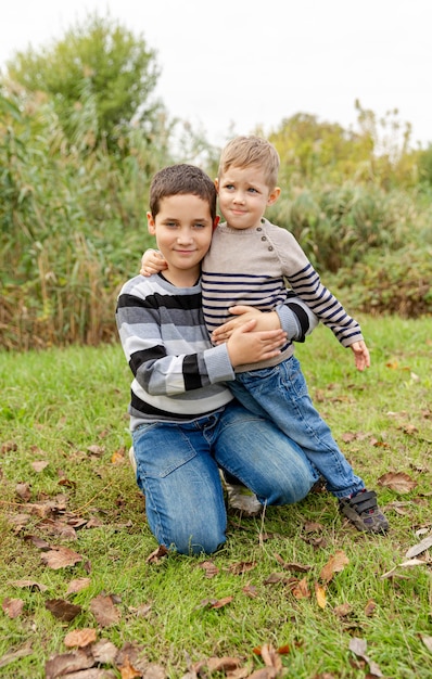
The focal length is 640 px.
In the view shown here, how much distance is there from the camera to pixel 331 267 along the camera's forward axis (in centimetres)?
770

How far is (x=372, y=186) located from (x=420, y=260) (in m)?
2.04

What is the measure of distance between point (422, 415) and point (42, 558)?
89.2 inches

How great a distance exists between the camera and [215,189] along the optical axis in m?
2.49

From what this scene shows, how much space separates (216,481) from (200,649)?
78cm

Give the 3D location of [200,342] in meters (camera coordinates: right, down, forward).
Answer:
(-0.06, 0.01, 2.56)

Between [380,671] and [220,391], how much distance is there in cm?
123

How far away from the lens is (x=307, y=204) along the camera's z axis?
7598 millimetres

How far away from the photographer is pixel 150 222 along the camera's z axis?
2596 mm

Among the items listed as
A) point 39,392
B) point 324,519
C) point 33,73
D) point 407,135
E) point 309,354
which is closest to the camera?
point 324,519

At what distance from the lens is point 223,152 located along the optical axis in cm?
243

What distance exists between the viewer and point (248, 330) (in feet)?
7.70

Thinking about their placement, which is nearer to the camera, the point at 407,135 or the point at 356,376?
the point at 356,376

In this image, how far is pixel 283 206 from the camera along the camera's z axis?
7.57 m

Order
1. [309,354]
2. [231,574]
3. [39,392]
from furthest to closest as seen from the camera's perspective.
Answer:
[309,354]
[39,392]
[231,574]

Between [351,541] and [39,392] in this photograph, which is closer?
[351,541]

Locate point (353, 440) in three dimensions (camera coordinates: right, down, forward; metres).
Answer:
(0.72, 0.53, 3.36)

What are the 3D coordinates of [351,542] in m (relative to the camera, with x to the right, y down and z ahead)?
(0.49, 0.73, 2.30)

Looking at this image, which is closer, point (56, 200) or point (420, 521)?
point (420, 521)

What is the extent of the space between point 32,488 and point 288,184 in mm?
6166

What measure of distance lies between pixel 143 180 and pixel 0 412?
386 centimetres

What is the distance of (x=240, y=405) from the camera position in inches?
106

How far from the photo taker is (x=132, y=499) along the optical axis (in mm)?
2828
